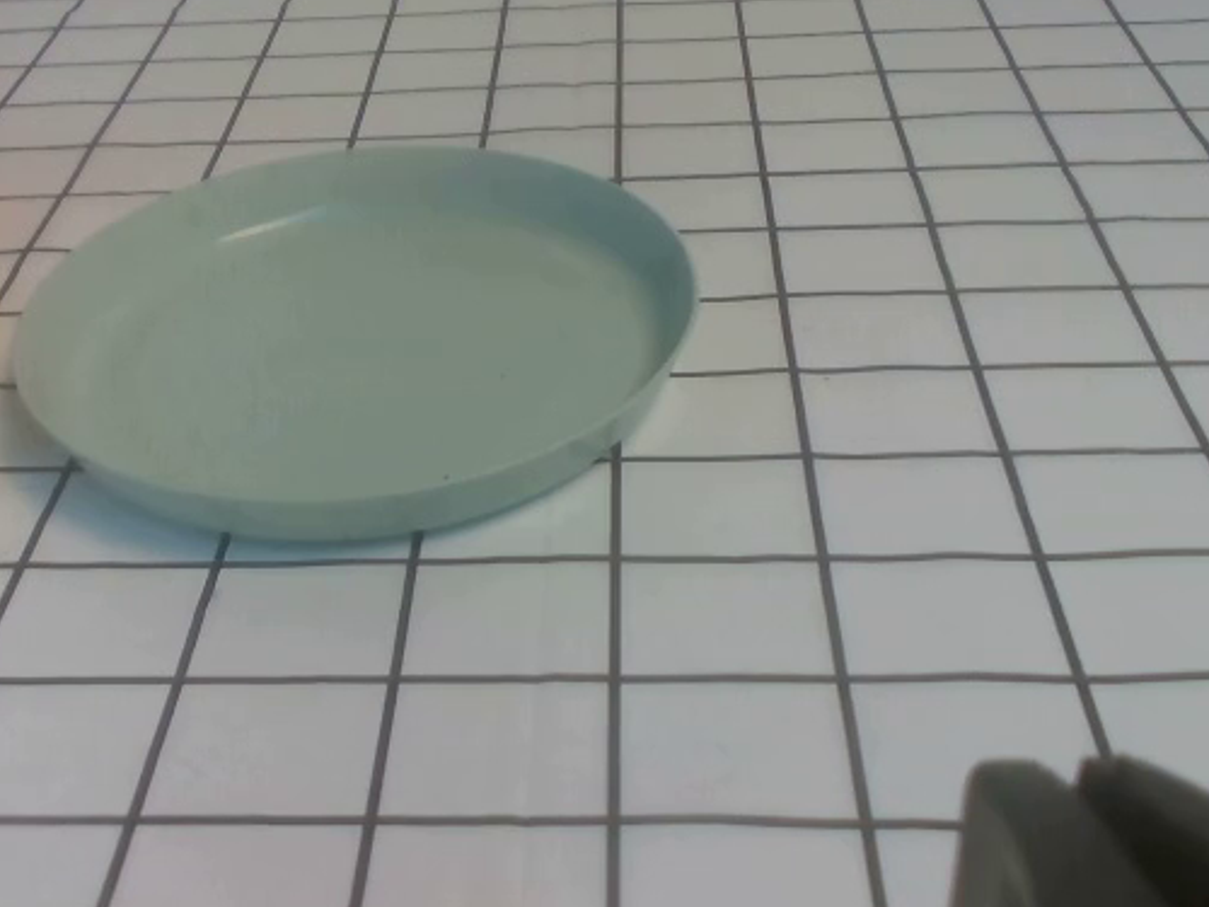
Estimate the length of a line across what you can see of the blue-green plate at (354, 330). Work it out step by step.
Physical size ≈ 18.2 cm
Opposite edges: (13, 372), (693, 319)
Size in pixels = √((693 - 13)² + (372 - 319)²) = 682 px
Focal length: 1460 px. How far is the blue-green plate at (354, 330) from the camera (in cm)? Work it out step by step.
Distance = focal length · physical size / size in pixels = 1460 · 18.2 / 682 = 39.0 cm
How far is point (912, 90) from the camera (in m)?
0.534
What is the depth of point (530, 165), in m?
0.459
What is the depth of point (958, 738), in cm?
29.7
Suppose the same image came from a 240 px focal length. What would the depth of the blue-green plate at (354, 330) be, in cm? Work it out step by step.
Distance = focal length · physical size / size in pixels = 240 · 18.2 / 682 = 6.4 cm
